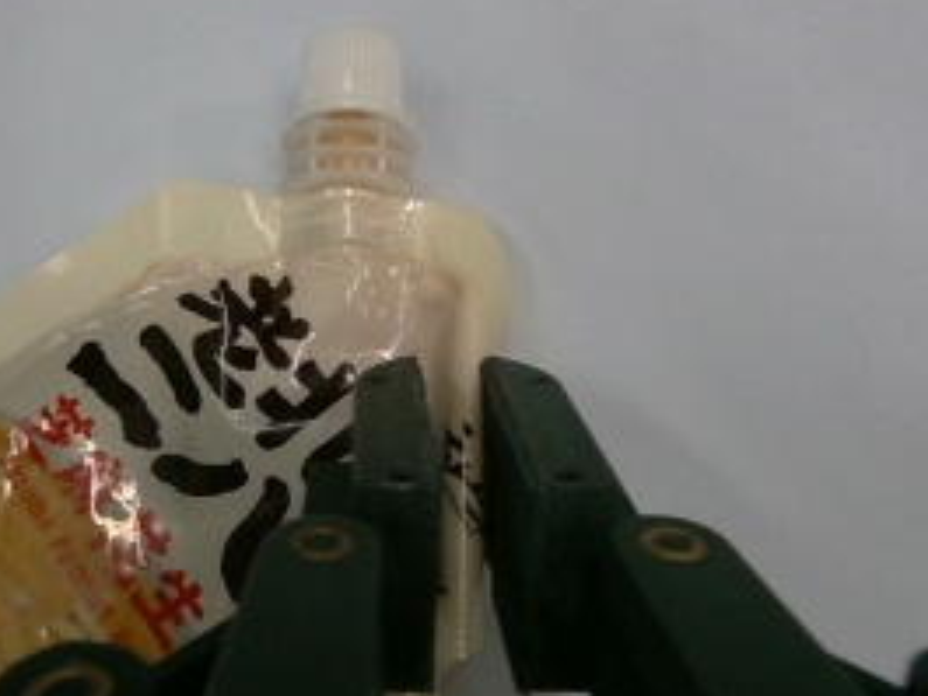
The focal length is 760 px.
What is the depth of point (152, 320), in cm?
11.4
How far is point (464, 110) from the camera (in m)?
0.139
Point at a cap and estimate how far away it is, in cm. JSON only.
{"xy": [351, 54], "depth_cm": 12.1}
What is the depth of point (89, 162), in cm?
13.5
